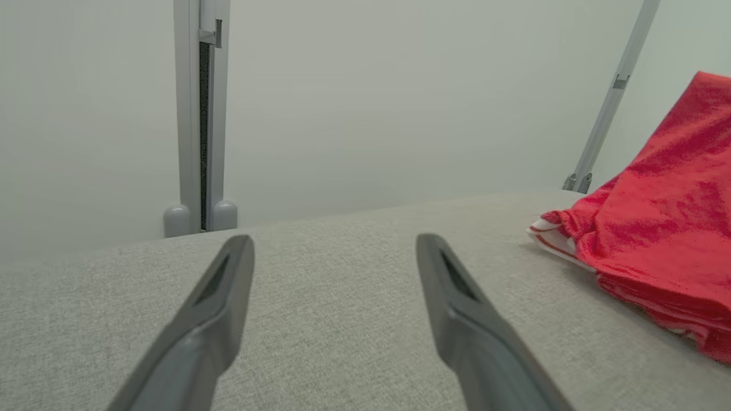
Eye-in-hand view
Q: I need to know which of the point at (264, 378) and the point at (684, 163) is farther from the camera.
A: The point at (684, 163)
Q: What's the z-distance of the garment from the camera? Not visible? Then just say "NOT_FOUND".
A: 312mm
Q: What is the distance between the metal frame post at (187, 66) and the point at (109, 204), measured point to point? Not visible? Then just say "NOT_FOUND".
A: 213mm
